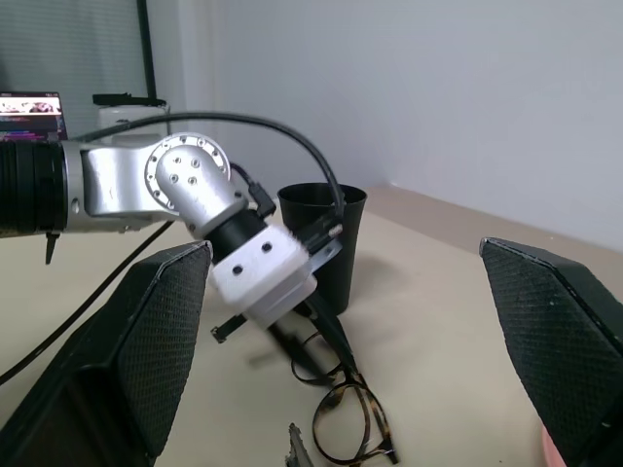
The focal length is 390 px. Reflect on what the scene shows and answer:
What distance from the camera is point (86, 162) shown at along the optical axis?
242 mm

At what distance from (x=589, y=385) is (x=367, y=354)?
0.838ft

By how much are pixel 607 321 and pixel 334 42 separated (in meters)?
0.886

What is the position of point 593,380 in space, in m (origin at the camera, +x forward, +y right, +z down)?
(0.062, 0.047, 0.024)

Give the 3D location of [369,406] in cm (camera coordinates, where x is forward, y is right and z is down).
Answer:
(25.9, 4.3, 11.7)

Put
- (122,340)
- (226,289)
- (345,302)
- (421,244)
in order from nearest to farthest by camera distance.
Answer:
(122,340) < (226,289) < (345,302) < (421,244)

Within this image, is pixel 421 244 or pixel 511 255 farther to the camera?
pixel 421 244

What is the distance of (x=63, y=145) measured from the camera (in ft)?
0.782

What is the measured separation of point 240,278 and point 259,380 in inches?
4.30

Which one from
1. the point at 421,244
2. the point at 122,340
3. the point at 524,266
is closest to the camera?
the point at 122,340

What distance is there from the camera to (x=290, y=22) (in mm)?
917

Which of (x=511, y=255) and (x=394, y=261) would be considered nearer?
(x=511, y=255)

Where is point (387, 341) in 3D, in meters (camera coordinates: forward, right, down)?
(0.325, 0.069, 0.091)

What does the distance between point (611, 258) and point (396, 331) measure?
0.362 meters

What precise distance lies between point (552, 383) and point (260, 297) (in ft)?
0.506

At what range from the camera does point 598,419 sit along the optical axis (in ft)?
0.199

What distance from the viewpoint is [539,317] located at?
0.076 m

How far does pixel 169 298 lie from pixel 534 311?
0.073 meters

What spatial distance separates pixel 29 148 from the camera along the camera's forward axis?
0.227 metres

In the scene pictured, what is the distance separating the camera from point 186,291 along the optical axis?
3.31 inches

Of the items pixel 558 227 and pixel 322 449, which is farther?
pixel 558 227

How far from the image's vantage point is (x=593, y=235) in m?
0.531

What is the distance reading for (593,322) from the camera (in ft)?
0.206
